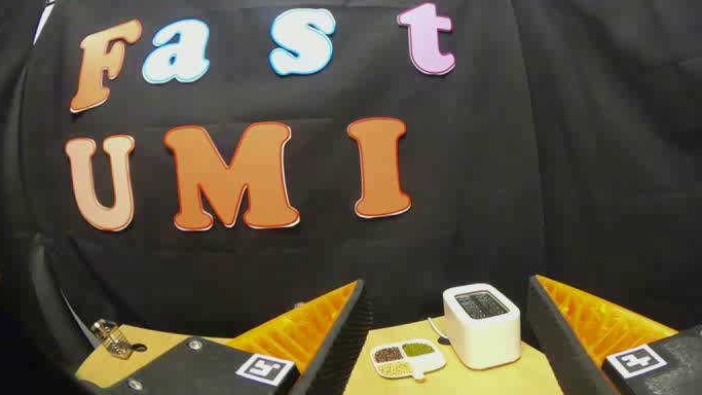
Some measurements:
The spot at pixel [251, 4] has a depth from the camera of 78.4 centimetres.
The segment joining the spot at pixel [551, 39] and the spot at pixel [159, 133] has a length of 118.8 centimetres.
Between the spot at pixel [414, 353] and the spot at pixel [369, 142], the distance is 59.9 centimetres.
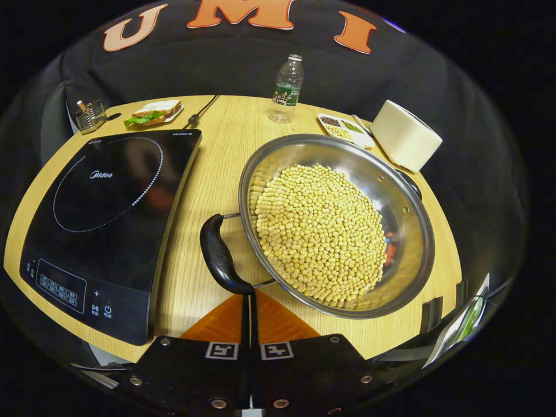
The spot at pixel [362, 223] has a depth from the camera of 25.6 centimetres.
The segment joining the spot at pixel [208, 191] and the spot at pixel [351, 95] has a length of 69.3 centimetres.
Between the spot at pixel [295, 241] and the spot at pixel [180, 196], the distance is 16.9 centimetres.
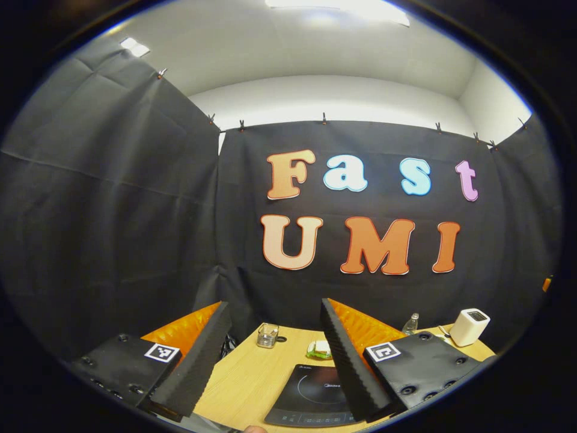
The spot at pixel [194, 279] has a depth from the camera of 88.4 centimetres.
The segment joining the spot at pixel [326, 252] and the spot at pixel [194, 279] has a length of 70.2 centimetres.
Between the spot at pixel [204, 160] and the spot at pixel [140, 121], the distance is 51.5 centimetres.
